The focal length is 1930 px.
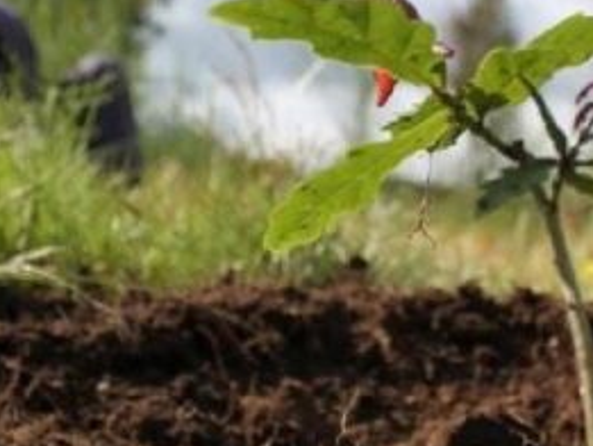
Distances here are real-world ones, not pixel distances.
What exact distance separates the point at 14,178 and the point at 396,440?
121 cm

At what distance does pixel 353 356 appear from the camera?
2.70 metres

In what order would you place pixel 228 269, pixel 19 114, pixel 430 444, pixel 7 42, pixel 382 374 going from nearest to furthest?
pixel 430 444
pixel 382 374
pixel 228 269
pixel 19 114
pixel 7 42

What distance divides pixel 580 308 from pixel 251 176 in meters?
2.66

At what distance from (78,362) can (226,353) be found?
0.21 m

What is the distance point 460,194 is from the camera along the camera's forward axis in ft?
22.5

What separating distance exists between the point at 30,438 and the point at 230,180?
190 centimetres

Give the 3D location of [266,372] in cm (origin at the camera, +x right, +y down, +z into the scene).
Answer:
(-4, 20, 266)

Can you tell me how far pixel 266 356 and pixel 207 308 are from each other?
11 cm

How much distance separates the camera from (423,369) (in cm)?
267

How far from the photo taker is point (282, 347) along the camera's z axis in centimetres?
270

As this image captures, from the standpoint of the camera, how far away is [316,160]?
13.5ft

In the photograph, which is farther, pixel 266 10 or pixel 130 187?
pixel 130 187

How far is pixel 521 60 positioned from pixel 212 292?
149 centimetres

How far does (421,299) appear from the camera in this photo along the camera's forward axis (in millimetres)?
2830

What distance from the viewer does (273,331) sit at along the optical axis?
8.91 feet

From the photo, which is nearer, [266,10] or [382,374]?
[266,10]

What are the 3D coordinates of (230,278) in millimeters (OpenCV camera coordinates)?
(-103, 87, 3018)

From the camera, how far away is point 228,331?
2694 mm

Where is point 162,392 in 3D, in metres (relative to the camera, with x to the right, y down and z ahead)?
(-0.17, 0.22, 2.53)

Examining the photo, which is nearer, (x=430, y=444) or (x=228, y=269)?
(x=430, y=444)

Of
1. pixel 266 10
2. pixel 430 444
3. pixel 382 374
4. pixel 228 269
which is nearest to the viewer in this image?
pixel 266 10

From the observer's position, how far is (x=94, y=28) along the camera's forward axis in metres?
7.68
